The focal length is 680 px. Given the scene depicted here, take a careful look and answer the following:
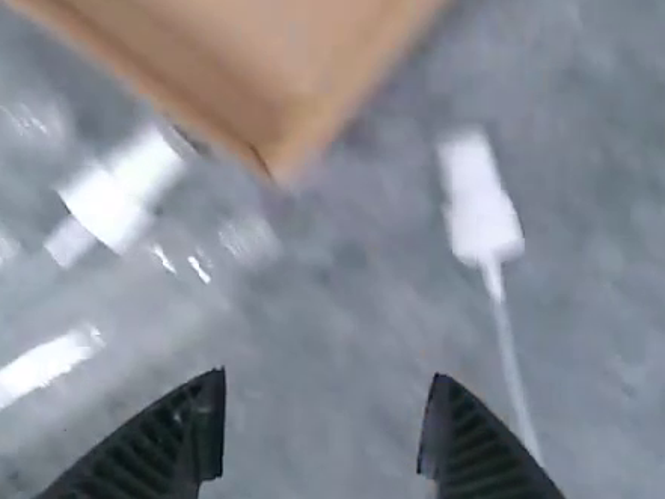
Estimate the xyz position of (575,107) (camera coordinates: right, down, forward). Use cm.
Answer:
(8.6, -5.0, 25.0)

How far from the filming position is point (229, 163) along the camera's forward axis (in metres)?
0.236

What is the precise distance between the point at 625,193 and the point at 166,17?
175 millimetres

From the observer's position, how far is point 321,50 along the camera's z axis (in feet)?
0.763

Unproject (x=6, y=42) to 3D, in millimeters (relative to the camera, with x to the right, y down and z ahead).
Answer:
(-104, -66, 216)

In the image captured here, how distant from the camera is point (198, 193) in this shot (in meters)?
0.237

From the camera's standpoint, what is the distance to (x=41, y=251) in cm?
23.4

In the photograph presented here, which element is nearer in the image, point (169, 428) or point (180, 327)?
point (169, 428)

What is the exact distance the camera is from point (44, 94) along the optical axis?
0.726 feet

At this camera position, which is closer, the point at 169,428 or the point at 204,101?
the point at 169,428

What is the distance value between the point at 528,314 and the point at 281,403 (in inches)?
4.01

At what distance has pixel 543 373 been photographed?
0.902 feet

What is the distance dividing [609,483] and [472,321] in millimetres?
102

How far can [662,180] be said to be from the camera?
26.2cm

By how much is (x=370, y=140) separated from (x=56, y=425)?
0.158 m

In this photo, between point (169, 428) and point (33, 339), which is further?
point (33, 339)

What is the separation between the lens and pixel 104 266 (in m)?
0.238

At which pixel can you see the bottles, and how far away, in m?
(27, 272), 0.235 m
